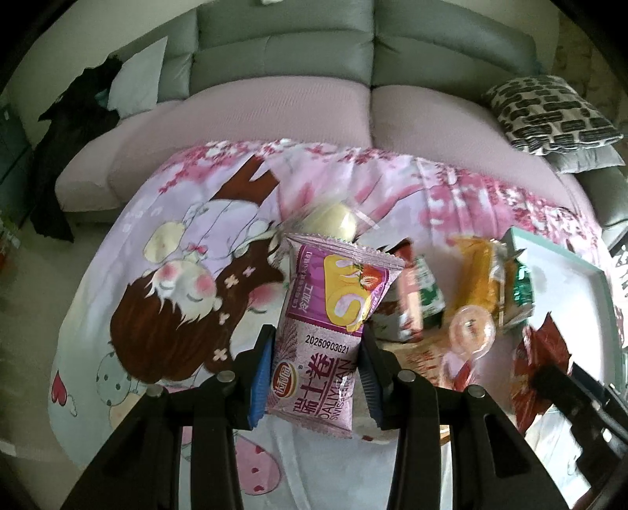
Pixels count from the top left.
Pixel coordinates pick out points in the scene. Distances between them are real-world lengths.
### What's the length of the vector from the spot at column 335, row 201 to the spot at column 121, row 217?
13.4 inches.

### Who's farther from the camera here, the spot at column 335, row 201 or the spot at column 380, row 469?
The spot at column 335, row 201.

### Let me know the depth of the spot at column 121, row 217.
11.7 inches.

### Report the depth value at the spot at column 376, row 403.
2.9 inches.

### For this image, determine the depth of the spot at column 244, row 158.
13.7 inches.

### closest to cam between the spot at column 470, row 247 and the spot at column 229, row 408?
The spot at column 229, row 408.

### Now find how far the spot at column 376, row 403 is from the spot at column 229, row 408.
2.0 inches.

